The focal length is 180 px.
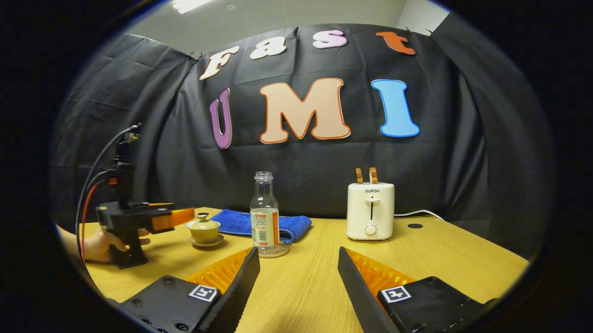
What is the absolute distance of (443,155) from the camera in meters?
0.50

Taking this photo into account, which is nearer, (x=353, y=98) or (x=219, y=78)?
(x=353, y=98)

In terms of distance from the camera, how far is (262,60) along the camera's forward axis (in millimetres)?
798

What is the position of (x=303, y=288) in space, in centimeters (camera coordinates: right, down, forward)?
(0.9, 22.1, 20.8)

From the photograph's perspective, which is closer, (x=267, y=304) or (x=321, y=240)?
(x=267, y=304)

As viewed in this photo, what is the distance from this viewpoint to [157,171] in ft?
2.46

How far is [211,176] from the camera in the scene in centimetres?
82.5

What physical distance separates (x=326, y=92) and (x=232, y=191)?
2.216 feet

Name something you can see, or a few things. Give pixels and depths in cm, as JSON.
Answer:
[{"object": "teacup", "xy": [204, 230], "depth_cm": 33.7}, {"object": "round coaster", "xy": [274, 251], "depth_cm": 34.6}, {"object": "wooden table", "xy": [303, 301], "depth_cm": 17.0}, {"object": "bottle", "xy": [264, 214], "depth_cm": 34.4}, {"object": "cream toaster", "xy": [370, 209], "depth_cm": 38.9}]

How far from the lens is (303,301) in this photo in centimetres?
17.0

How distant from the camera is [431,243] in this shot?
0.976 feet

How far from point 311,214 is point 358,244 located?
0.33m

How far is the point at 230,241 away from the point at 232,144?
53.8 cm

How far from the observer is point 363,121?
0.62 m

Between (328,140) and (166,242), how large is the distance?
0.69 meters

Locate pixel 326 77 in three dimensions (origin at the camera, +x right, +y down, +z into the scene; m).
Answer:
(0.131, -0.463, 0.673)

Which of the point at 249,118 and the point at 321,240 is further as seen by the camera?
the point at 249,118

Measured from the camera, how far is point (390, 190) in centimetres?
38.0
